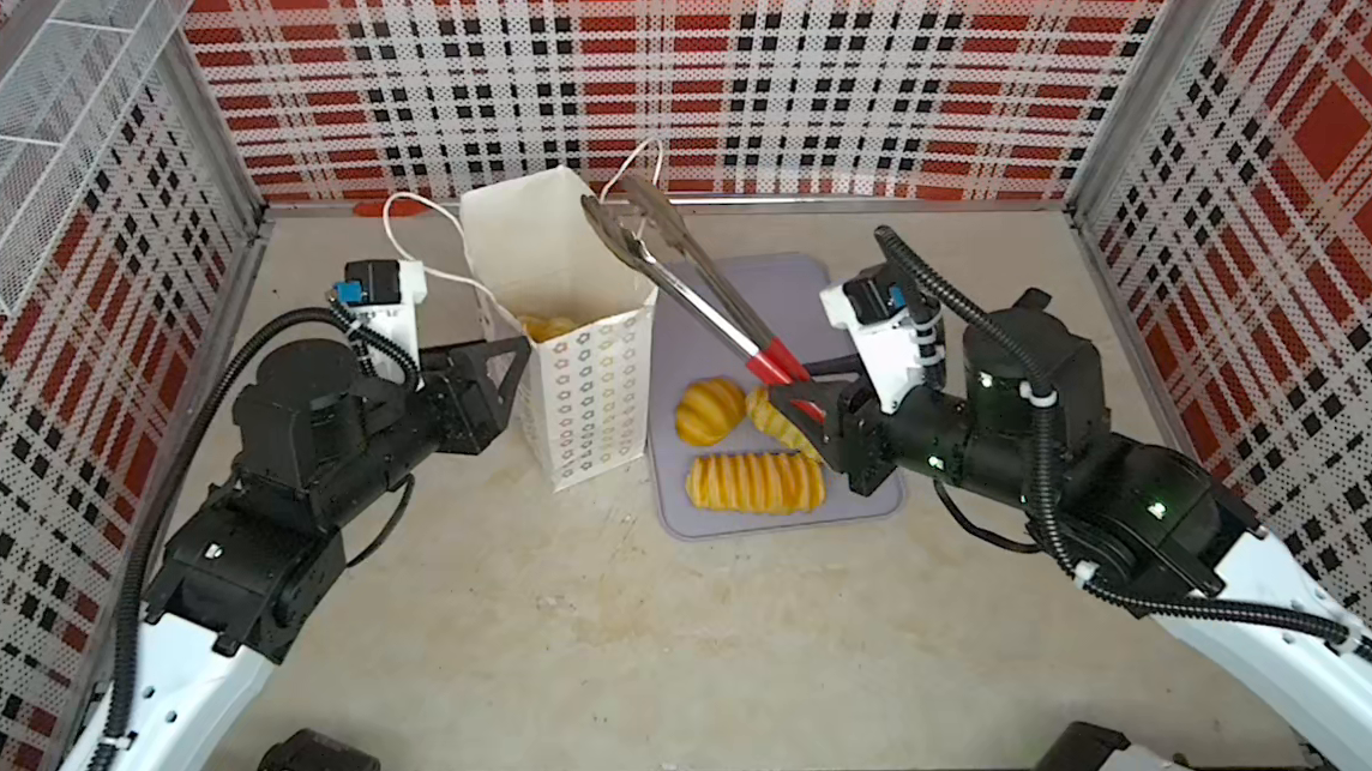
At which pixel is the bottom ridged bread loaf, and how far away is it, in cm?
(724, 483), 91.9 cm
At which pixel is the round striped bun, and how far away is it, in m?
(709, 408), 0.980 m
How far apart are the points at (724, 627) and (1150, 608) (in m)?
0.468
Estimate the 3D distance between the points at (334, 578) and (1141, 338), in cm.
105.0
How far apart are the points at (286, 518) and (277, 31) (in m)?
0.736
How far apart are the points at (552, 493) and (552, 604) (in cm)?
11.9
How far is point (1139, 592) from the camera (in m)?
0.472
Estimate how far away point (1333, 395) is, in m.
0.834
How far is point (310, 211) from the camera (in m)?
1.278
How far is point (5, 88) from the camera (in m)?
0.740
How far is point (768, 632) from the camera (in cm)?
86.4
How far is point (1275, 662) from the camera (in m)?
0.433
